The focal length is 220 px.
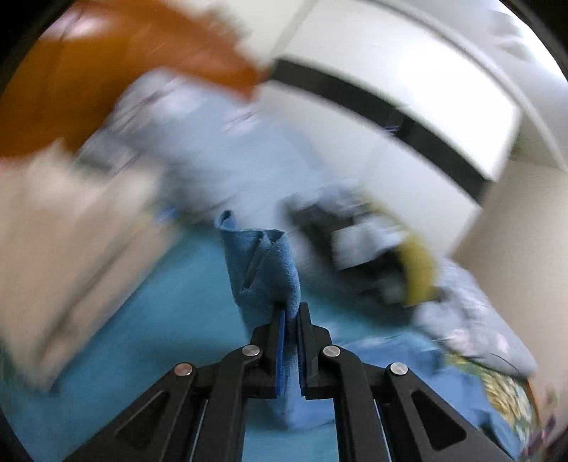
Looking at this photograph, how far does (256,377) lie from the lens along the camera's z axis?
2.57 inches

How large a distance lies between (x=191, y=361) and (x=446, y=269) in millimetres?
1313

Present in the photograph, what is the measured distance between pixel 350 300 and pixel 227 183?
0.340 meters

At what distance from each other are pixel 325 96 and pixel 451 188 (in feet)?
4.161

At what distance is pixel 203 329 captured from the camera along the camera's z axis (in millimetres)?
240

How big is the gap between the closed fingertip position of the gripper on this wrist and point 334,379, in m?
0.068

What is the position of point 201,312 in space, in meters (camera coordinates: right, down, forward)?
(-0.110, 0.080, 0.259)

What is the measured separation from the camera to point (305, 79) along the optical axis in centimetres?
131.5

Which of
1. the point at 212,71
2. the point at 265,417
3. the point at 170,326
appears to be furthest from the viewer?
the point at 212,71

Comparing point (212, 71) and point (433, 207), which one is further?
point (433, 207)

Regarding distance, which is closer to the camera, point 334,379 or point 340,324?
point 334,379

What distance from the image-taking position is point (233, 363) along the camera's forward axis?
0.222ft

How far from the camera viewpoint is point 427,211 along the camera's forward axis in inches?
59.91

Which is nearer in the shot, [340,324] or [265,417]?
[265,417]

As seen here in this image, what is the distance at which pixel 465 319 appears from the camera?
441 mm

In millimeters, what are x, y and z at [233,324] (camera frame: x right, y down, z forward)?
(-70, 97, 269)

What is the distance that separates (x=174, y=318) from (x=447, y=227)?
79.55 inches

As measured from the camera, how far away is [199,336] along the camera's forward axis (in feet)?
0.749

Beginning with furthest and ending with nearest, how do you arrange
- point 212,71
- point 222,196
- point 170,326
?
point 212,71
point 222,196
point 170,326

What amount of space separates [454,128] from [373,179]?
90.4 centimetres

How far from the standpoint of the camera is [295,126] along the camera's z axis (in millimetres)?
1492

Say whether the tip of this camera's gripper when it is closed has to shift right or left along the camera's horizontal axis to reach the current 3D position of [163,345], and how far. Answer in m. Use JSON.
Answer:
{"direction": "left", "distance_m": 0.134}

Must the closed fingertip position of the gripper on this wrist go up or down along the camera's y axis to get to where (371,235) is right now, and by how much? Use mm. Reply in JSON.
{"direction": "up", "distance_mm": 57}

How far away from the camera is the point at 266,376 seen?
2.61 inches

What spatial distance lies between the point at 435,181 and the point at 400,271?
1.594 metres

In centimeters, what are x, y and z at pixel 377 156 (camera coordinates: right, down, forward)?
(69.5, -71.6, 145.6)

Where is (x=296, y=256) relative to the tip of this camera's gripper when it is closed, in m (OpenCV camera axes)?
(0.018, -0.024, 0.274)
